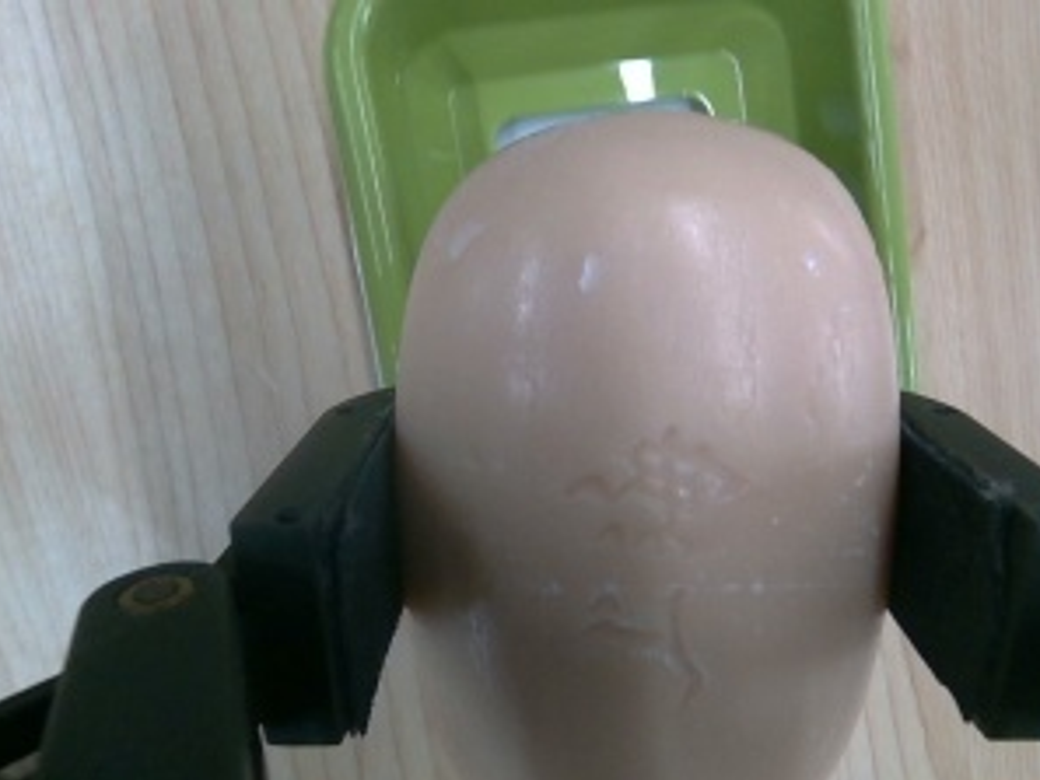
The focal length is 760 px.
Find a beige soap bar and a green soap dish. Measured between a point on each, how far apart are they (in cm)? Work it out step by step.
Beige soap bar: pixel (649, 421), depth ≈ 7.5 cm
Green soap dish: pixel (456, 75), depth ≈ 14.1 cm
Gap across the image ≈ 7.2 cm
Depth gap = 14.1 − 7.5 = 6.6 cm
Distance = √(gap across the image² + depth gap²) = √(7.2² + 6.6²) = 9.8 cm
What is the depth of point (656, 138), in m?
0.080
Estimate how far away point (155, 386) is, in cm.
15.3
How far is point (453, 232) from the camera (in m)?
0.083
